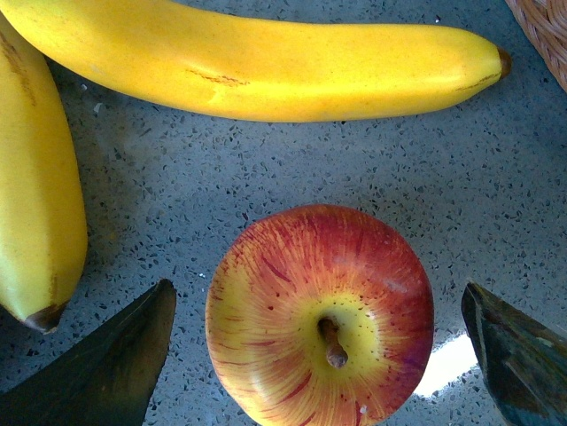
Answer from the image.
Which direction, left or right, do you sweep the longest to get it farther from the gripper, as the camera sees it? Answer: left
To keep a napkin apart from the longest, which side of the photo, right or left, should it be placed on? Answer: right
To slip past the wicker basket at pixel (542, 18) without contact, should the gripper travel along the right or left part of the frame? Answer: left
A scanner reads this picture one horizontal line at a time, beginning with the bottom line. Which of the longest or the apple does it reach first? Answer: the apple
